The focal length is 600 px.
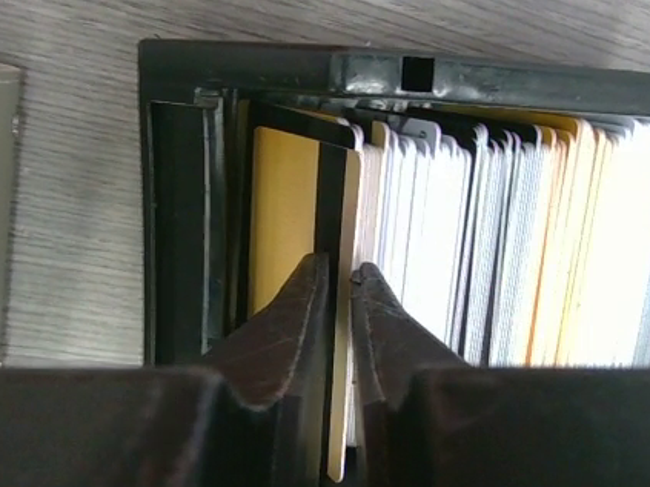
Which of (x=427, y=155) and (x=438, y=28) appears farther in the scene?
(x=438, y=28)

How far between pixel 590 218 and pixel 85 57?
150mm

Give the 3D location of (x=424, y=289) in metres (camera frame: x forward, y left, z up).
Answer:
(0.153, -0.026, -0.012)

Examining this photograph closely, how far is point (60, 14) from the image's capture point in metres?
0.17

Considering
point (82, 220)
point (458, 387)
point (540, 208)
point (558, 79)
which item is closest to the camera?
point (458, 387)

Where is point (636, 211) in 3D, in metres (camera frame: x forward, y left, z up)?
(0.165, -0.088, 0.009)

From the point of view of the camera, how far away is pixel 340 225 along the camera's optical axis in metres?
0.14

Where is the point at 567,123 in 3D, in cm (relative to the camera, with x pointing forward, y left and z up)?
(15.4, -6.4, 3.2)

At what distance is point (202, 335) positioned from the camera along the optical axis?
0.517 feet

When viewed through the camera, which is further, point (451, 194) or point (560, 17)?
point (560, 17)

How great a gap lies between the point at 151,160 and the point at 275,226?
3.6 cm

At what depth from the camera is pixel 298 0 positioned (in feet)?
0.59

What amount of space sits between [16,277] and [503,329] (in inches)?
5.75

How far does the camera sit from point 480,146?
0.14m

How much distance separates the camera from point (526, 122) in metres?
0.16

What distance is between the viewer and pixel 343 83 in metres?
0.12

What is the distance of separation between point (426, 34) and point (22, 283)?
0.15 metres

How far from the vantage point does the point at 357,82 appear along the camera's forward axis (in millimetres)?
124

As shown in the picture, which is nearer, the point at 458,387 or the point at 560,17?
the point at 458,387

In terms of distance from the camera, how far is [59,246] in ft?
0.62

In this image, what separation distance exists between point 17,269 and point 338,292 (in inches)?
4.64

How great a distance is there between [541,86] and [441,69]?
0.03m

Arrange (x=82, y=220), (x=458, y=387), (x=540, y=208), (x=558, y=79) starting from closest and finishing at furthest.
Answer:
(x=458, y=387)
(x=558, y=79)
(x=540, y=208)
(x=82, y=220)
